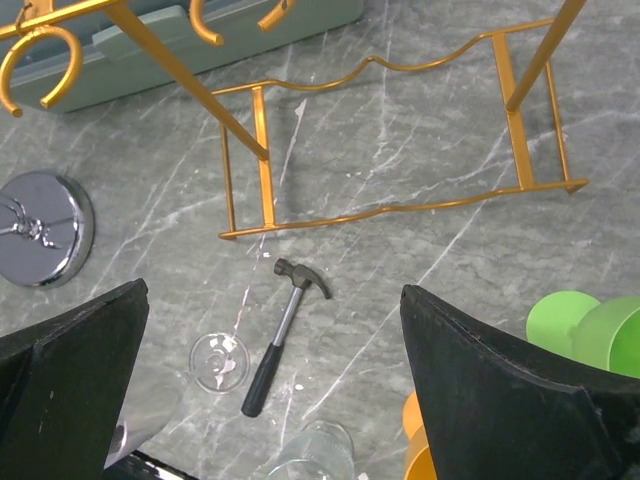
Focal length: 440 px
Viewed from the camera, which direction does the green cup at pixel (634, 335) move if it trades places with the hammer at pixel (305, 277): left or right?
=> Left.
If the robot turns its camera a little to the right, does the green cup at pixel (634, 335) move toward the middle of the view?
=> Yes.
